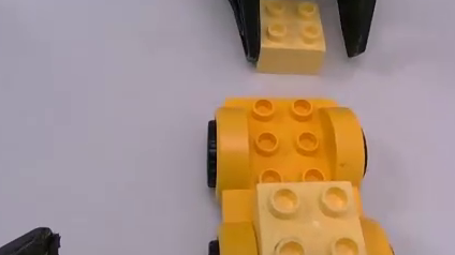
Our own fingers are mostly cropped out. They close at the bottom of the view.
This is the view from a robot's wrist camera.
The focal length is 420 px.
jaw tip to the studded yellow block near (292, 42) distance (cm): 13
